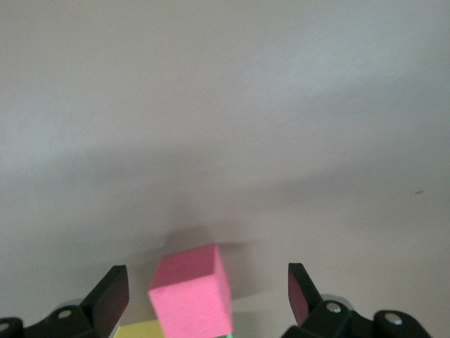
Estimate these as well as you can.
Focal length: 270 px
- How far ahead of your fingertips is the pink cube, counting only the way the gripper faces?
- The pink cube is 5.2 cm ahead.
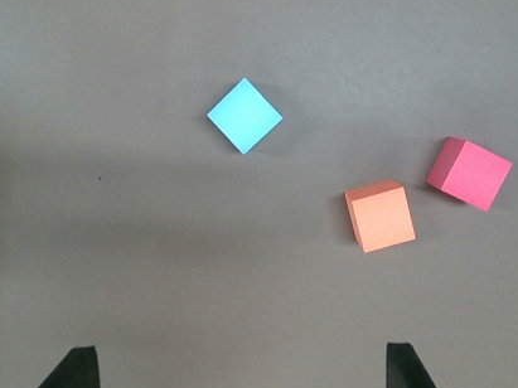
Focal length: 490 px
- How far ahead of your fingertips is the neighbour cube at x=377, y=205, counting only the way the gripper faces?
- The neighbour cube at x=377, y=205 is 38.0 cm ahead.
